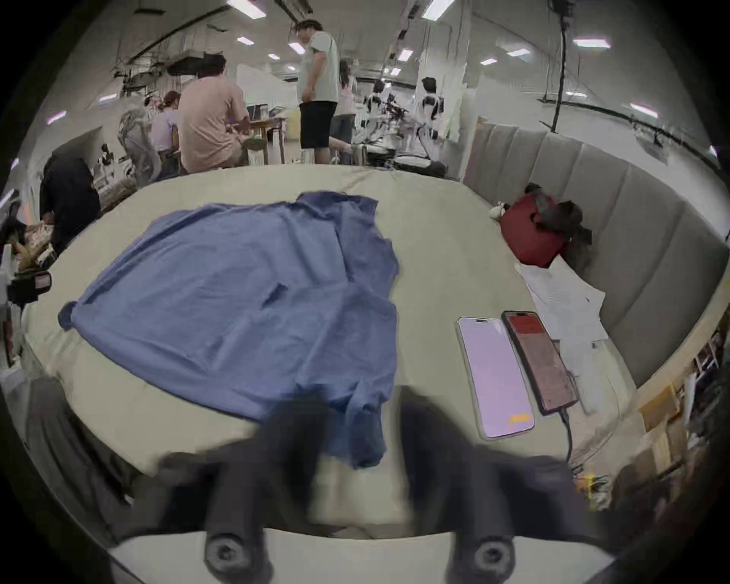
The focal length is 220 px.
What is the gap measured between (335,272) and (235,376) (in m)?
0.18

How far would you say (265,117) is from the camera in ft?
4.35

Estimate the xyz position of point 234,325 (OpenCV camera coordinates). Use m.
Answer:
(-0.149, 0.038, 0.218)

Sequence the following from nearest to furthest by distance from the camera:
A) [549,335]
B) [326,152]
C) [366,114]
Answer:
[549,335] < [326,152] < [366,114]

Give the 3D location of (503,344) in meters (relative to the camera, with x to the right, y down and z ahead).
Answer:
(0.178, 0.067, 0.238)

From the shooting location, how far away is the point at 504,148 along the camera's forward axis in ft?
1.92

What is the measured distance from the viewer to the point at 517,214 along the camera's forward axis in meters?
0.45

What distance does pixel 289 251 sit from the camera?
0.33 metres

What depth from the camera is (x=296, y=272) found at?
290 mm

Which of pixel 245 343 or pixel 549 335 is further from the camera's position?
pixel 549 335

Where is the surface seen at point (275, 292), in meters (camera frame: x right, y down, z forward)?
(-0.114, 0.000, 0.258)

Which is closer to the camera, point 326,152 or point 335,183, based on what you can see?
point 335,183

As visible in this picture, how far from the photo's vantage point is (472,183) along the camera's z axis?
849 mm

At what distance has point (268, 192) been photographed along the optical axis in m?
0.56

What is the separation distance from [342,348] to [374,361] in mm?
35

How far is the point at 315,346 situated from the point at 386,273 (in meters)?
0.16

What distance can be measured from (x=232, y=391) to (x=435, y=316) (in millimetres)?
247

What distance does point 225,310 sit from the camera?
0.764 ft

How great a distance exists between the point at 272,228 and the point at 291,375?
0.29 m

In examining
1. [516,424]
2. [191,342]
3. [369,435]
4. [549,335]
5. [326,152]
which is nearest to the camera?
[369,435]

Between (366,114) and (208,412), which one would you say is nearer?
(208,412)

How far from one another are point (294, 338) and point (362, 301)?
9.1cm

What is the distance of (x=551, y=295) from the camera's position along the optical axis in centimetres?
31.7
